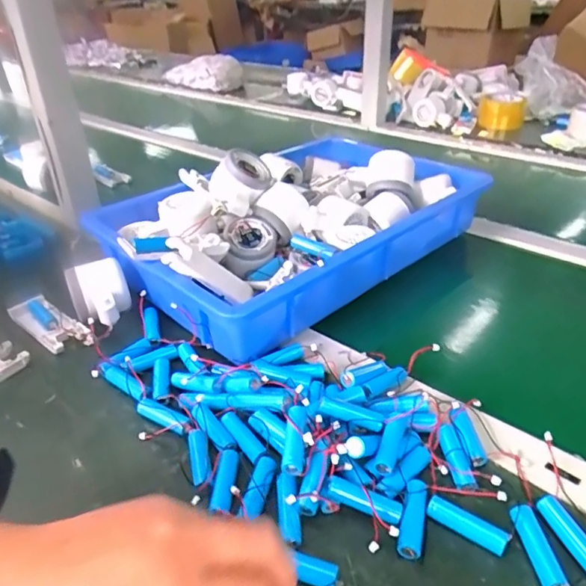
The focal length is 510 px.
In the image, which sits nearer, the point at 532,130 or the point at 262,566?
the point at 262,566

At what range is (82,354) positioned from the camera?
494 mm

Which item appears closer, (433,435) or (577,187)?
(433,435)

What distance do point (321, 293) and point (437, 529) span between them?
8.76 inches

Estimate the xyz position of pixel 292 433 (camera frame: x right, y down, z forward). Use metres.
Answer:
(0.000, 0.099, 0.361)

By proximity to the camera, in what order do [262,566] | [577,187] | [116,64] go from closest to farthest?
[262,566], [577,187], [116,64]

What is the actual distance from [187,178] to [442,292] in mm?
433

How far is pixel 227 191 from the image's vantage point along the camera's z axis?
1.861ft

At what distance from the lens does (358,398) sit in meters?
0.404

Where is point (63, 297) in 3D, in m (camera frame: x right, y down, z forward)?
(-0.324, 0.007, 0.722)

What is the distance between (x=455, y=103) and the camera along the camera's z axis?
1.109m

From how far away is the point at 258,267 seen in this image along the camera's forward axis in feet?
1.768

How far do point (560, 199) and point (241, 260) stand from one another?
83.9 centimetres

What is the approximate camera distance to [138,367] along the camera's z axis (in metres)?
0.467

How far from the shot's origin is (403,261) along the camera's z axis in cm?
58.7

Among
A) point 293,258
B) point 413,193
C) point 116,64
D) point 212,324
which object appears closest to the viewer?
point 212,324

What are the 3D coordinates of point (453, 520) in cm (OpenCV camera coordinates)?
(10.5, 14.9, 33.5)

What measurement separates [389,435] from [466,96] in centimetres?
98.9

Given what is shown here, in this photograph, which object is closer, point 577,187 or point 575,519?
point 575,519

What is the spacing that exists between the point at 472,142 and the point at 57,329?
0.848 meters

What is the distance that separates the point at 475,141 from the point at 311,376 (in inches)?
30.60

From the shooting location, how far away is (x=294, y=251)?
1.731 feet

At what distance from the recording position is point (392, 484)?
35.3 cm
